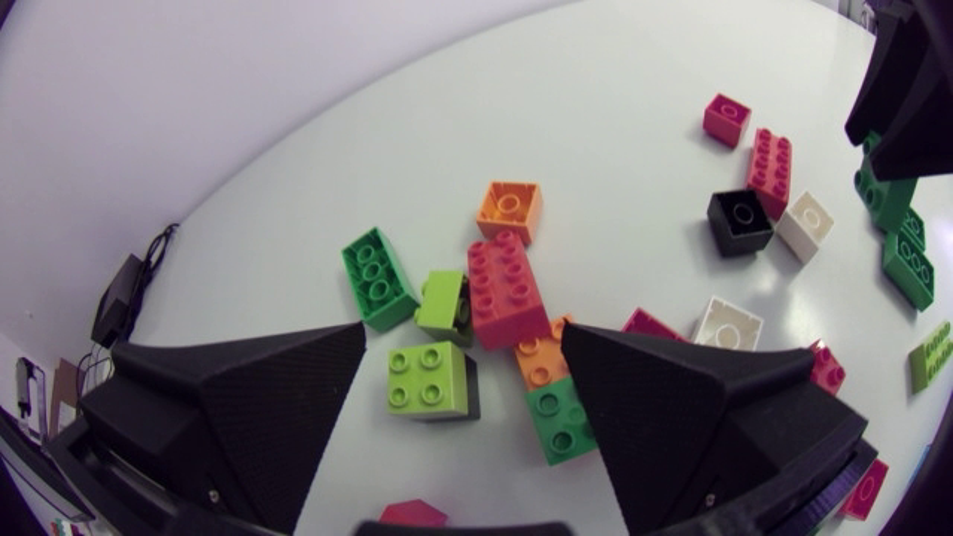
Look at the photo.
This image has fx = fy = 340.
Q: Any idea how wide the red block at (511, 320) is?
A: approx. 3.0cm
